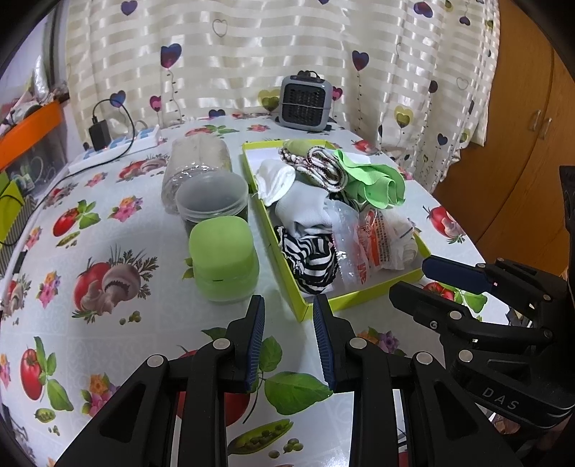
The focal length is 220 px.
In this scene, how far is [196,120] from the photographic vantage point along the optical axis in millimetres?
504

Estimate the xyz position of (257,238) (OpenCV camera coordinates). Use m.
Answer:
(-0.031, -0.006, 0.236)

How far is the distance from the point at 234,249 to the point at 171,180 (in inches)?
5.13

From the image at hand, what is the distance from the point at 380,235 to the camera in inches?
7.49

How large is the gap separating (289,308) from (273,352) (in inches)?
1.65

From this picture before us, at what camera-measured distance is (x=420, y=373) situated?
0.183ft

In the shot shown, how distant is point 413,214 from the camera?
296 mm

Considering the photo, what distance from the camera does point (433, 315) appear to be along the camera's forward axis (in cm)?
9.5

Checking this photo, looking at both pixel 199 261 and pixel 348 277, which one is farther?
pixel 348 277

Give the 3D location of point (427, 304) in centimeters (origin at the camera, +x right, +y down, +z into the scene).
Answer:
(8.0, 3.4, 10.3)

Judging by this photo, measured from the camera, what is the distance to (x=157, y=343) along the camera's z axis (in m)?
0.15

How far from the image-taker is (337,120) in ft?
2.05

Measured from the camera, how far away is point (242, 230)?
0.16 m

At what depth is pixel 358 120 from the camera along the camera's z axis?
1.930ft

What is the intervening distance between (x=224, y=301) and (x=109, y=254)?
0.531ft

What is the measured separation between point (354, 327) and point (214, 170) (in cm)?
20.9

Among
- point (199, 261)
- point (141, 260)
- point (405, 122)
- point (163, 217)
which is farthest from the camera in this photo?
point (405, 122)

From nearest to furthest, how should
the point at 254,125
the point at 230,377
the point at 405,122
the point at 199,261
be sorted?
the point at 230,377
the point at 199,261
the point at 254,125
the point at 405,122

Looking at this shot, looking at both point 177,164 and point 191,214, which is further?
point 177,164

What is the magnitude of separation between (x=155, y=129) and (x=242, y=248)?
1.528 feet

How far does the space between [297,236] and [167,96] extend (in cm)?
53.4

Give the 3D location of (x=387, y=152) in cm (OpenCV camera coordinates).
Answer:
(37.2, -33.7, 70.7)

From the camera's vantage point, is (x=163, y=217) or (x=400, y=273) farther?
(x=163, y=217)
